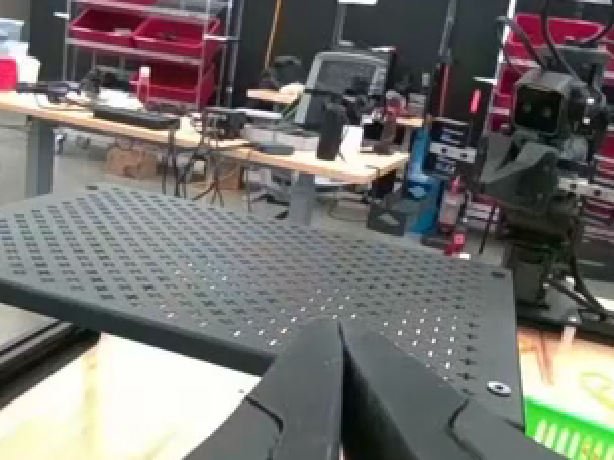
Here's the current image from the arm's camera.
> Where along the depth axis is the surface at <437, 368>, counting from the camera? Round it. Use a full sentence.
In this image, the depth of the surface at <437, 368> is roughly 1 foot.
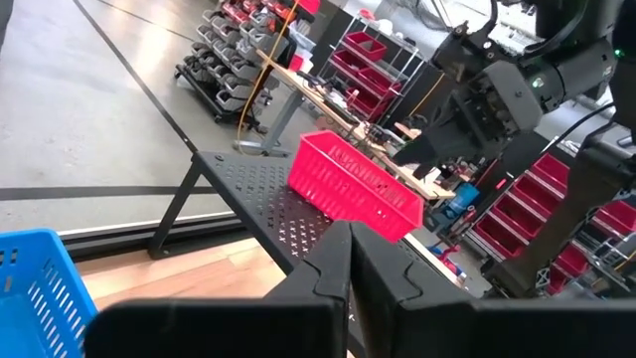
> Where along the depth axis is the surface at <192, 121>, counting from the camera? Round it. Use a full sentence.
In this image, the depth of the surface at <192, 121> is roughly 9 feet.
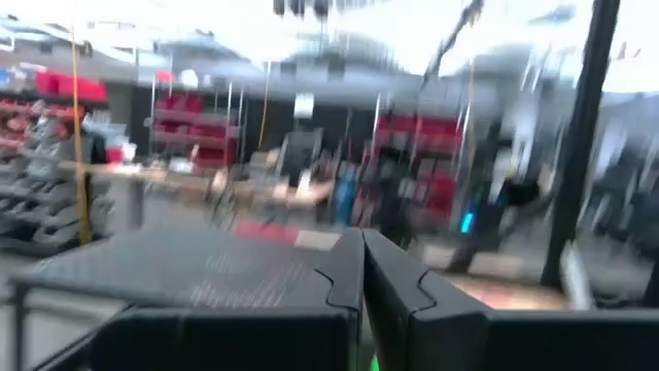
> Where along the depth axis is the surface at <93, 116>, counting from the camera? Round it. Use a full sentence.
In this image, the depth of the surface at <93, 116> is roughly 8 feet.
